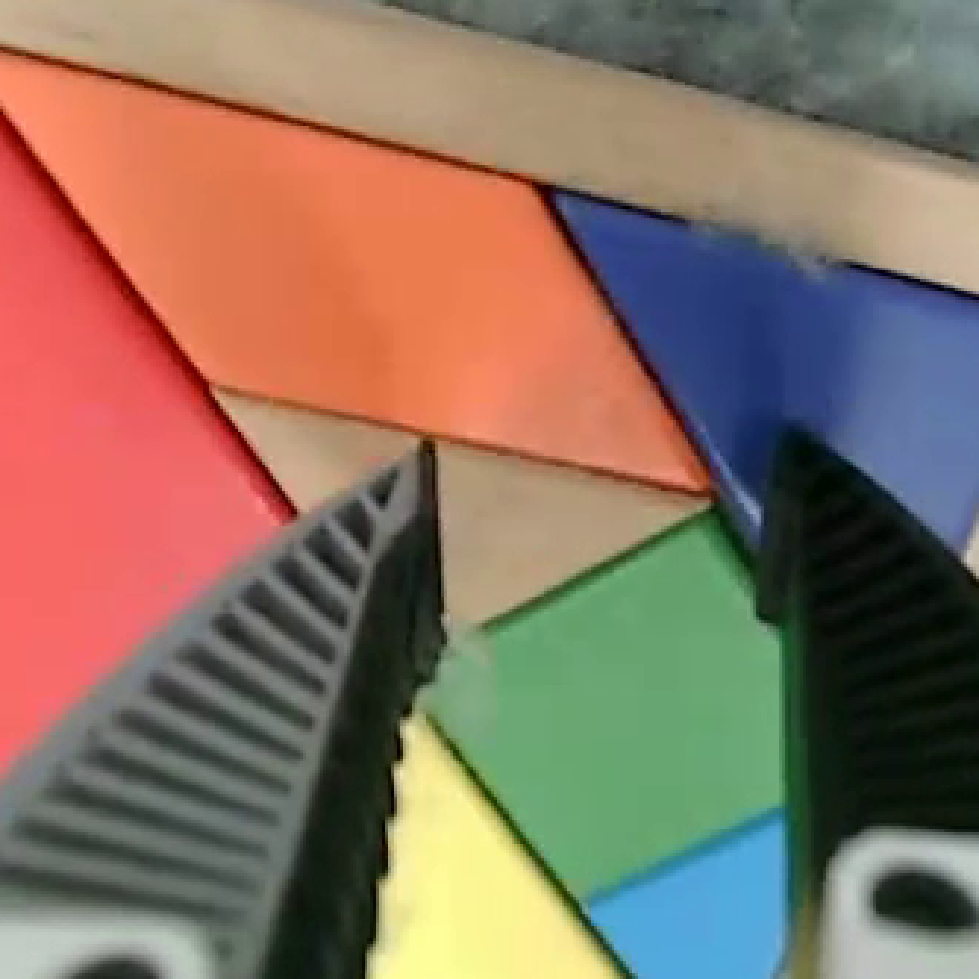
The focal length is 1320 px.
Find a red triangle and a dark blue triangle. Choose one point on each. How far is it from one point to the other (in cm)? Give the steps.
Red triangle: pixel (22, 492), depth ≈ 12.5 cm
Dark blue triangle: pixel (856, 360), depth ≈ 12.4 cm
Gap in the image plane ≈ 7.9 cm
Depth gap = 12.5 - 12.4 = 0.1 cm
Distance = √(gap in the image plane² + depth gap²) = √(7.9² + 0.1²) = 7.9 cm
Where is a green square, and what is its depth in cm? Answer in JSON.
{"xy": [621, 712], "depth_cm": 13.6}
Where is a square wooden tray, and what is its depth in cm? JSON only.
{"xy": [442, 63], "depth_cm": 11.2}
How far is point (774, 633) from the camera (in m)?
0.133
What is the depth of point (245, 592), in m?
0.102
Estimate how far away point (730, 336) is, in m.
0.123
